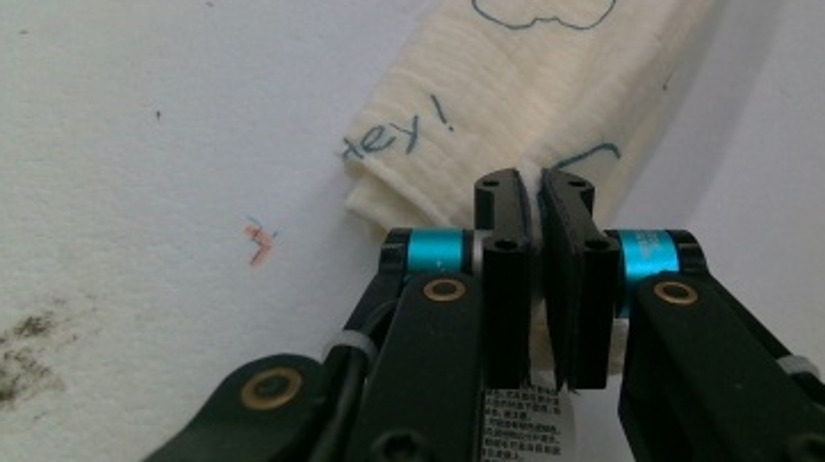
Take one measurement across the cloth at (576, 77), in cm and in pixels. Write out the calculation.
Actual size ≈ 7.6 cm
Endpoints: (439, 9), (659, 119)
Size in pixels = √((659 − 439)² + (119 − 9)²) = 246 px
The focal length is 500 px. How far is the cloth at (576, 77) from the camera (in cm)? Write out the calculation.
Distance = focal length × actual size / size in pixels = 500 × 7.6 / 246 = 15.4 cm
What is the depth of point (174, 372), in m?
0.108
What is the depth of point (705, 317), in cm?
6.5
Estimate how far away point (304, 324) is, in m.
0.115
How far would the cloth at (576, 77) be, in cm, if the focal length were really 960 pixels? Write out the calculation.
Distance = focal length × actual size / size in pixels = 960 × 7.6 / 246 = 29.7 cm
